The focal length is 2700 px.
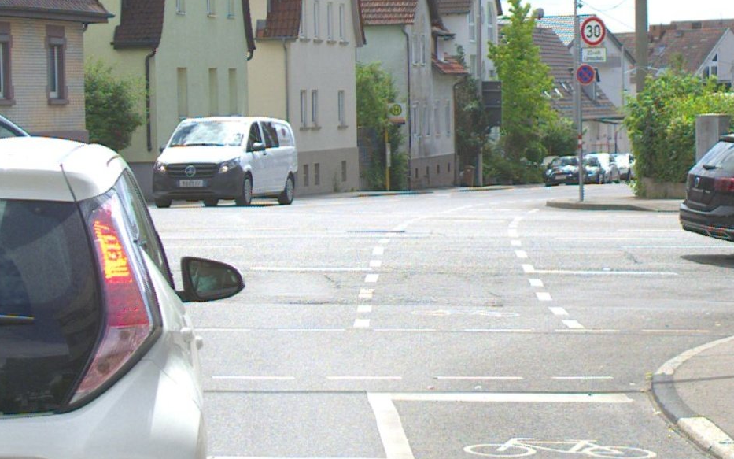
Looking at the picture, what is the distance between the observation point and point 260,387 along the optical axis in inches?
626

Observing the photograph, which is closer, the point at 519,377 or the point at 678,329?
the point at 519,377

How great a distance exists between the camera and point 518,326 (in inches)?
828

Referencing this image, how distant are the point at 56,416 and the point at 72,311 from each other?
0.91 ft

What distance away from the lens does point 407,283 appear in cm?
2647

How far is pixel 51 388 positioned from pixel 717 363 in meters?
11.0

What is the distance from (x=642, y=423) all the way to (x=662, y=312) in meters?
9.05

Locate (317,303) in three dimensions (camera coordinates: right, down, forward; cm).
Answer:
(-43, 64, 2359)

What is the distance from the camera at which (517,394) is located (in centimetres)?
1572

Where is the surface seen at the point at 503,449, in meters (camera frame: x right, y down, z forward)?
(0.66, 1.05, 13.08)

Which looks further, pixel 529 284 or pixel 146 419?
pixel 529 284

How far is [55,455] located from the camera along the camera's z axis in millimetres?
6721

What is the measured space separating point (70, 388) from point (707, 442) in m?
7.12

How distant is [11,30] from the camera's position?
6459 cm

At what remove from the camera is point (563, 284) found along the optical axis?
26664 mm

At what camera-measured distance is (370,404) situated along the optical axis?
591 inches

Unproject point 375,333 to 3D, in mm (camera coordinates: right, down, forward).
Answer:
(66, 769, 20199)

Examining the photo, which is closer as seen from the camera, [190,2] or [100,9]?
[100,9]

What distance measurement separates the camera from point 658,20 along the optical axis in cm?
5961

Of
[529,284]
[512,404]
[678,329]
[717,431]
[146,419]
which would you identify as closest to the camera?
[146,419]

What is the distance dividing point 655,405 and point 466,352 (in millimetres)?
3519

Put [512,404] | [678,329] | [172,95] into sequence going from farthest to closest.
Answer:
[172,95], [678,329], [512,404]

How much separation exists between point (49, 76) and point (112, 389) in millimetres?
60835
